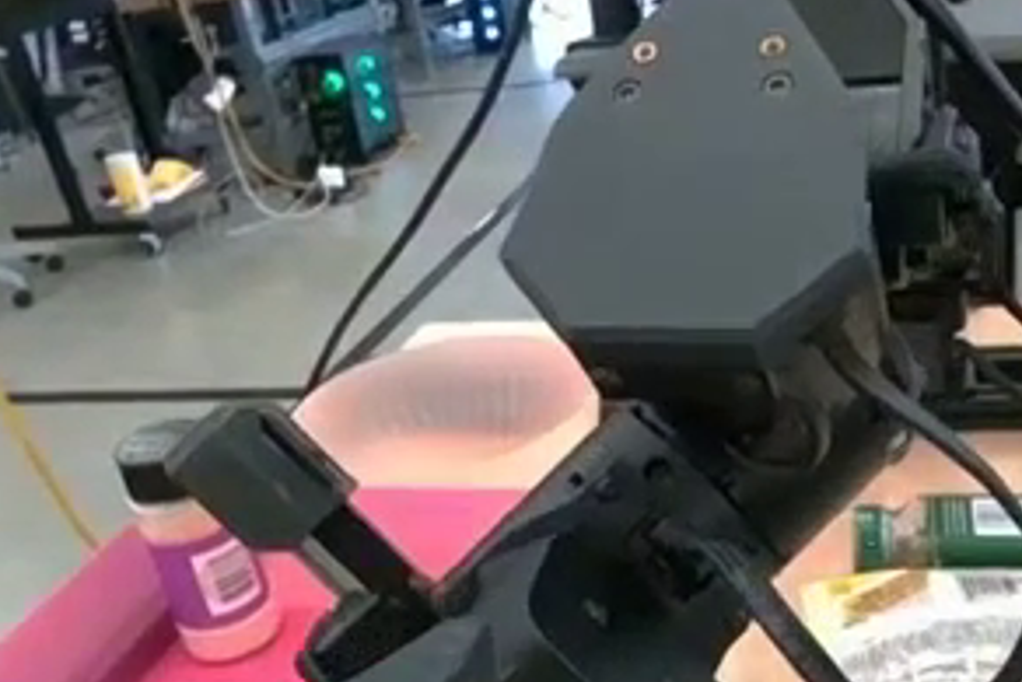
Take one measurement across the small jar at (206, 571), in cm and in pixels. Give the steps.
Actual size ≈ 11.7 cm
Opposite edges: (142, 427), (243, 654)
Size in pixels = √((243 − 142)² + (654 − 427)²) = 248 px
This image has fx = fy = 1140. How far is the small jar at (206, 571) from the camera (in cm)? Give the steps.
Depth = focal length × actual size ÷ size in pixels = 1140 × 11.7 ÷ 248 = 53.8 cm
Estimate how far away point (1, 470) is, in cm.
269.7
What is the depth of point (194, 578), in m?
0.520
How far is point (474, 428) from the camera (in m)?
0.659
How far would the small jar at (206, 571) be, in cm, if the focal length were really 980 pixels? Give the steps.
Depth = focal length × actual size ÷ size in pixels = 980 × 11.7 ÷ 248 = 46.2 cm
